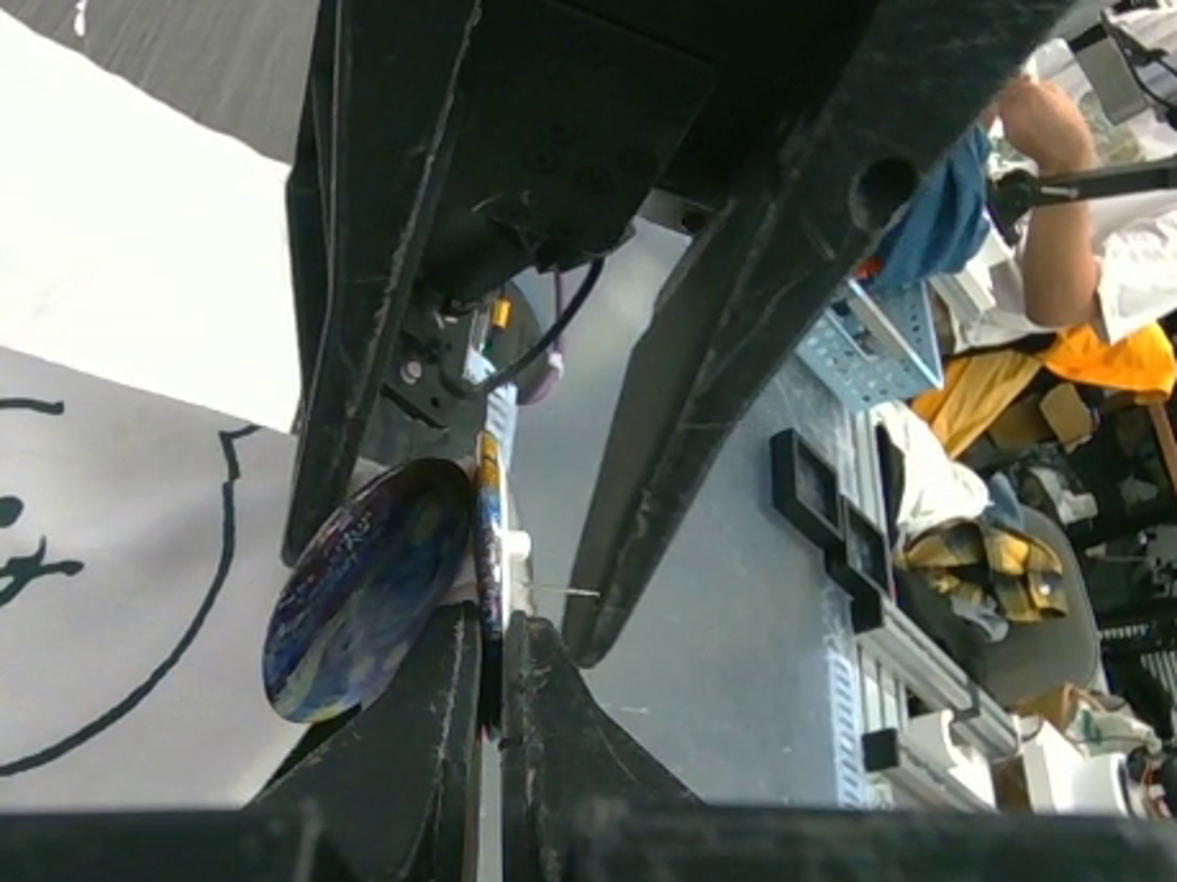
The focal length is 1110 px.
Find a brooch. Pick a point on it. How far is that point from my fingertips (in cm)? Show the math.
Where the fingertips would meet: at (478, 623), depth: about 14.9 cm
Brooch: at (365, 598), depth: about 16.1 cm
Ahead = object depth - fingertip depth = 16.1 - 14.9 = 1.2 cm
Right of the fingertips: about -1.7 cm
Down from the fingertips: about -0.2 cm
Straight-line distance = sqrt(ahead^2 + right^2 + down^2) = sqrt(1.2^2 + (-1.7)^2 + (-0.2)^2) = 2.1 cm
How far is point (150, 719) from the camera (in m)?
0.180
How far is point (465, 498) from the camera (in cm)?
15.7
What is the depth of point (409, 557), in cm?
16.0
